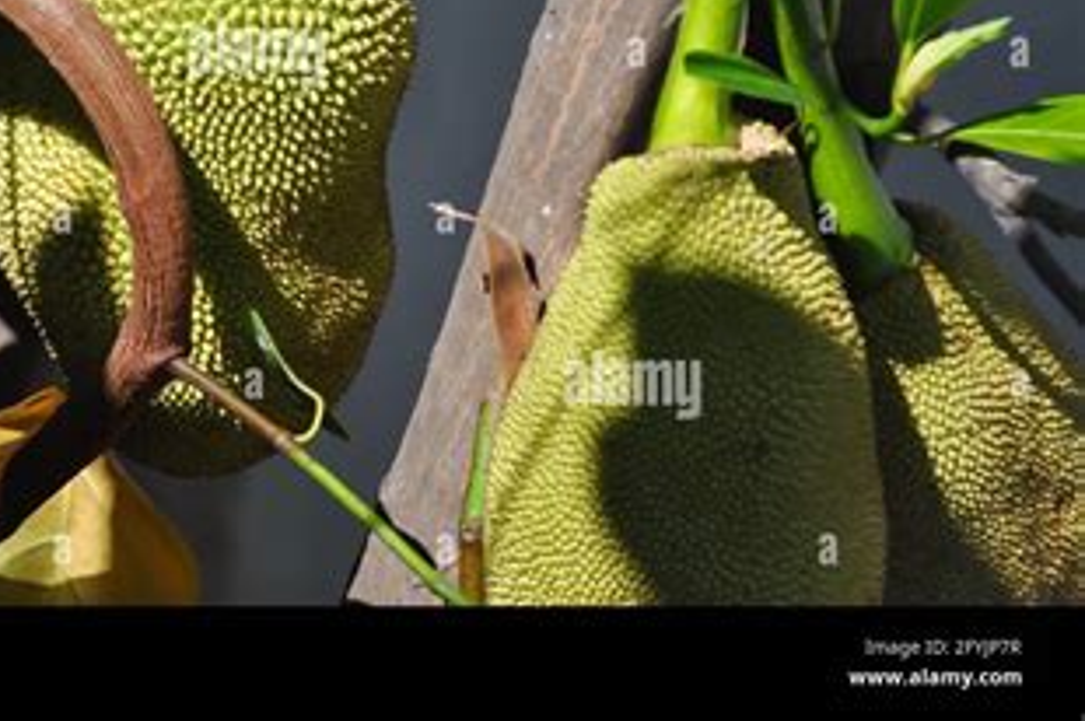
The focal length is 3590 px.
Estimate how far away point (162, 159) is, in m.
1.480
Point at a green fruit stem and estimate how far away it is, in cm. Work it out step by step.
Location: (320, 481)
Opposite edges: (176, 358), (470, 603)
Span in pixels = √((470 - 176)² + (603 - 358)²) = 383 px
Real span ≈ 16.6 cm
Distance from the camera = focal length · real span / span in pixels = 3590 · 16.6 / 383 = 155.6 cm
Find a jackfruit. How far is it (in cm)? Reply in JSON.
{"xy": [229, 92], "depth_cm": 150.8}
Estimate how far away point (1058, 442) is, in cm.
173.9
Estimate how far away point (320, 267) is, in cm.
155.6
